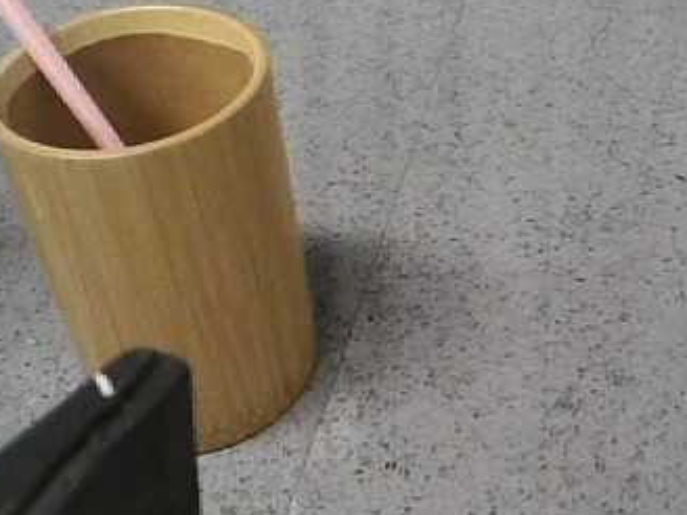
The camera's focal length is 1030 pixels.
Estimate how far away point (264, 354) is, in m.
0.344
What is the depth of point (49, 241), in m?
0.305
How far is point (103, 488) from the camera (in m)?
0.092
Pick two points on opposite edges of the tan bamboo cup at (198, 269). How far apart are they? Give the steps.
Physical size ≈ 15.0 cm
Edges: (97, 14), (262, 428)
Size in the image = √((262 - 97)² + (428 - 14)²) = 446 px
